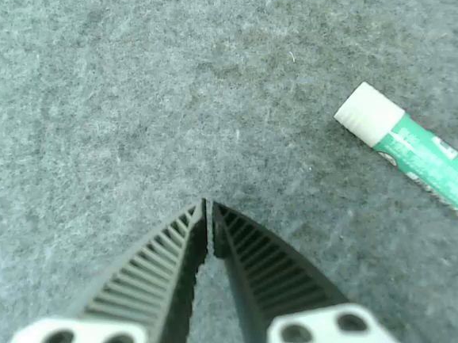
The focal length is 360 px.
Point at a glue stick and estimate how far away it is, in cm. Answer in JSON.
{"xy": [425, 158], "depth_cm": 13.9}
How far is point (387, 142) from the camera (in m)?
0.14
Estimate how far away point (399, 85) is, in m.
0.17
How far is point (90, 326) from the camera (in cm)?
7.0
